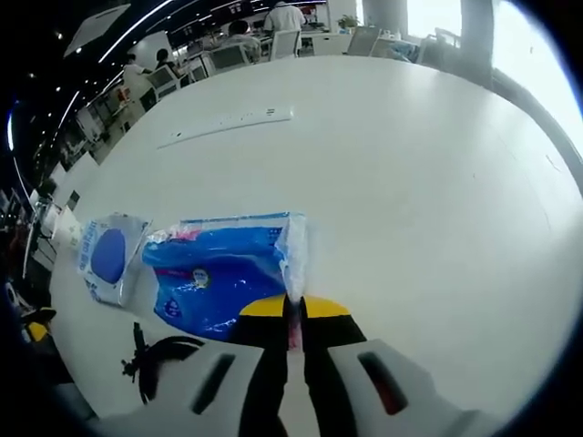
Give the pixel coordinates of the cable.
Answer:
(155, 356)

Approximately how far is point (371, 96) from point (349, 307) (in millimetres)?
347

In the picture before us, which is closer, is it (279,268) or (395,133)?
(279,268)

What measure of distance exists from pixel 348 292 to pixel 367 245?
0.132 ft

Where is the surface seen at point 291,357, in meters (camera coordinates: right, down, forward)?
(-0.003, 0.096, 0.104)

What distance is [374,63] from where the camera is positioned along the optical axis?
475 millimetres

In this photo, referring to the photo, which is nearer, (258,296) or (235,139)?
(258,296)

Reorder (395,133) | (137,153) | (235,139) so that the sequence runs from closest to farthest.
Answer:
(395,133)
(235,139)
(137,153)

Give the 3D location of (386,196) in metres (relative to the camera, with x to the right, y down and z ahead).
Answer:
(0.084, -0.017, 0.164)

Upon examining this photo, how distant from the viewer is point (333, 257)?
14.1cm

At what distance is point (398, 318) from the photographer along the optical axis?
0.106 metres

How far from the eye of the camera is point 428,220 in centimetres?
14.3

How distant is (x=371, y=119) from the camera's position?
24.1cm

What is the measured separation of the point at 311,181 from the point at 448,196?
0.482 ft

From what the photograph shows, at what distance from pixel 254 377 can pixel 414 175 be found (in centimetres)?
21.2

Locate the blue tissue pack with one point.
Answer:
[223,270]

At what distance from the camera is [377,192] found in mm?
168

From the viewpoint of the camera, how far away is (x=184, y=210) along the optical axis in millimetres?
193

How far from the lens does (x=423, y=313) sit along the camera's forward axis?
10.3 cm

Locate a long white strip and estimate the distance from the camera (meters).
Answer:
(225, 126), 0.291 meters
